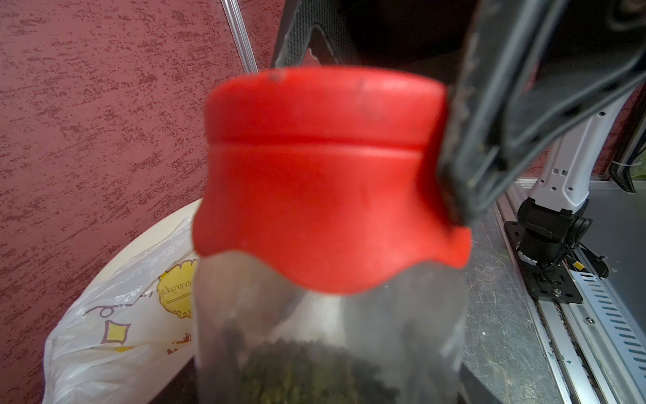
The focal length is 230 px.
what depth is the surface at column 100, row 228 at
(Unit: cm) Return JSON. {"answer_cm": 42.6}
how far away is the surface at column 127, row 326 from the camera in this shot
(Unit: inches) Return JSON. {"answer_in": 8.4}
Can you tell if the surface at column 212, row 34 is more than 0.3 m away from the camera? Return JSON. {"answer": true}
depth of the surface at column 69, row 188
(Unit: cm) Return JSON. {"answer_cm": 38.4}
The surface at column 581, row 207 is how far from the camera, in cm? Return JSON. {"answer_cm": 35.1}
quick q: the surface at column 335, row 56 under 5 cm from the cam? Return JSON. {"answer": false}
